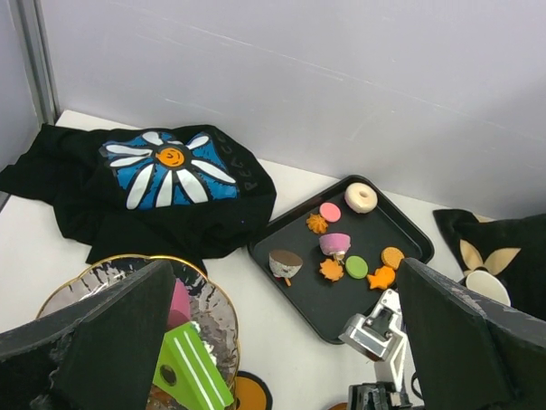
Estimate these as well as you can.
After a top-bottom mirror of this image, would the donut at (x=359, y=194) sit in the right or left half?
right
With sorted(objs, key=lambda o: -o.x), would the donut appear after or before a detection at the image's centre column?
before
